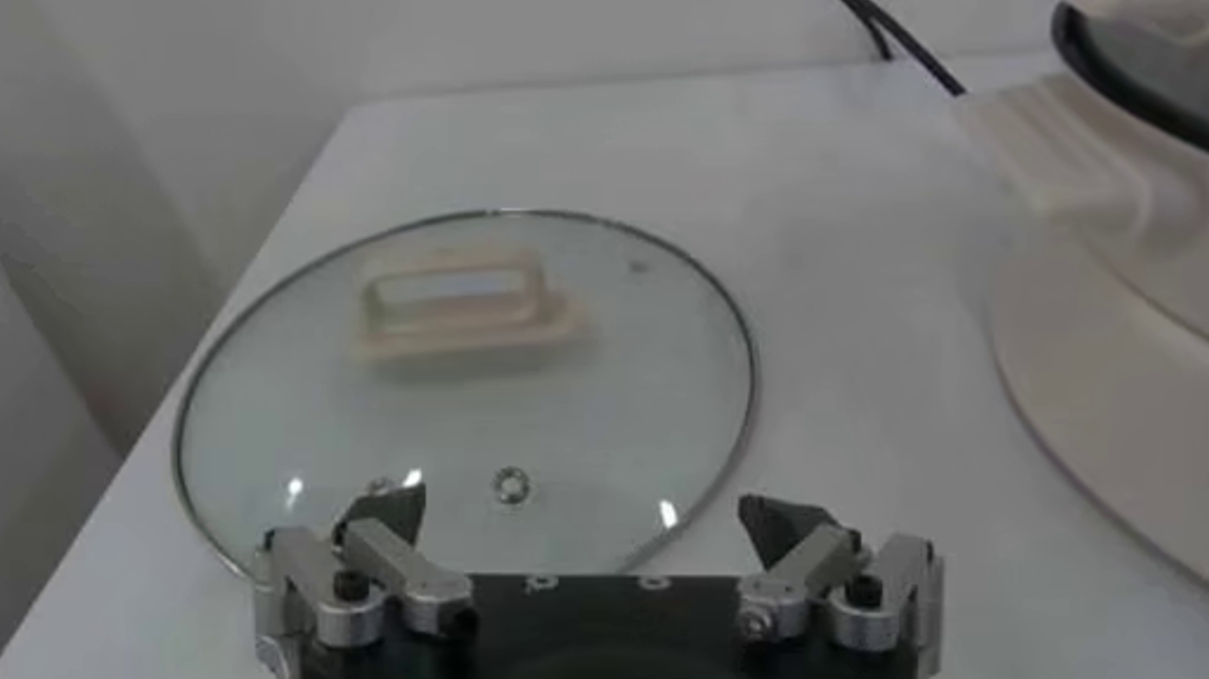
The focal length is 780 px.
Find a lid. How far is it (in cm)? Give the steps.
Location: (500, 356)
Edge pixels: (185, 393), (755, 390)
Apparent size = sqrt((755 - 185)^2 + (393 - 390)^2) = 570 px
True size: about 27.6 cm
Depth = focal length * true size / apparent size = 780 * 27.6 / 570 = 37.8 cm
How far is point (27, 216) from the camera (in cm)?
74.7
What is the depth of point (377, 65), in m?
0.648
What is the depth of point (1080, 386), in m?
0.288
